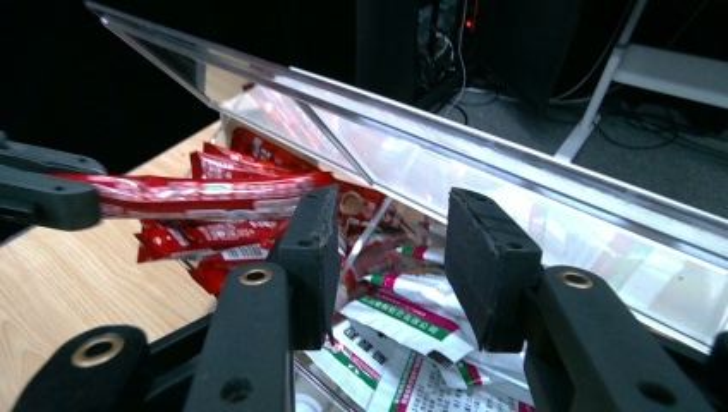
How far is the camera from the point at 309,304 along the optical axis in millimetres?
76

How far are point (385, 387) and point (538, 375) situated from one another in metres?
0.109

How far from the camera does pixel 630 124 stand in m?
1.679

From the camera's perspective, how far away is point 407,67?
140.3 cm

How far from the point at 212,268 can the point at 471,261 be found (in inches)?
6.33

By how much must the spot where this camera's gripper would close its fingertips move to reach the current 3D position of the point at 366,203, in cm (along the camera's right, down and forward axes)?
(-0.7, -0.8, 10.6)

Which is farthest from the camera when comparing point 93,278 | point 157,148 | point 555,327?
point 157,148

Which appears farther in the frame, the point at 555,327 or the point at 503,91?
the point at 503,91

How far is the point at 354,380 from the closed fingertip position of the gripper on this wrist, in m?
0.089

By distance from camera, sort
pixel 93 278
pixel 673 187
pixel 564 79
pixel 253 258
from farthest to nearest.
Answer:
1. pixel 564 79
2. pixel 673 187
3. pixel 93 278
4. pixel 253 258

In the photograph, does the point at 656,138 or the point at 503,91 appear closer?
the point at 656,138

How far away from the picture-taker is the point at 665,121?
1.687 meters

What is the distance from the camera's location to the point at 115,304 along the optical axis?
0.432 m

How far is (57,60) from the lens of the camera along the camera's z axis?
33.85 inches

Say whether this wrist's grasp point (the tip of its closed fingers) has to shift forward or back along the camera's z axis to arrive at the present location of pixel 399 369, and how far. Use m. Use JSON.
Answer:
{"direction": "forward", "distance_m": 0.059}

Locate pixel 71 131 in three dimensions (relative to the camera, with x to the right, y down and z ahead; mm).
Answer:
(-736, -188, 933)

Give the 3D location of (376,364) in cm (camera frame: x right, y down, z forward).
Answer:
(0.6, 7.4, 17.3)

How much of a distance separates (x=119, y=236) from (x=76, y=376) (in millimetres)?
543

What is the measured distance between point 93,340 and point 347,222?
173mm

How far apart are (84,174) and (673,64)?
1812 mm

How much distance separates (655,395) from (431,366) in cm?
13.9

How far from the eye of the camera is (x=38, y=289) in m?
0.453

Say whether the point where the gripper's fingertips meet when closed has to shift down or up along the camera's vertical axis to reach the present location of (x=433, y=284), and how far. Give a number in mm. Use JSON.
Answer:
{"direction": "down", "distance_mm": 30}

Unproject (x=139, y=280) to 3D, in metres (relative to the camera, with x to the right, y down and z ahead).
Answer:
(-0.273, 0.092, 0.454)

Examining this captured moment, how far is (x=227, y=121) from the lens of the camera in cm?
24.3

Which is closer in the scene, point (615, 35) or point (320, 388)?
point (320, 388)

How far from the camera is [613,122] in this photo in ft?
5.575
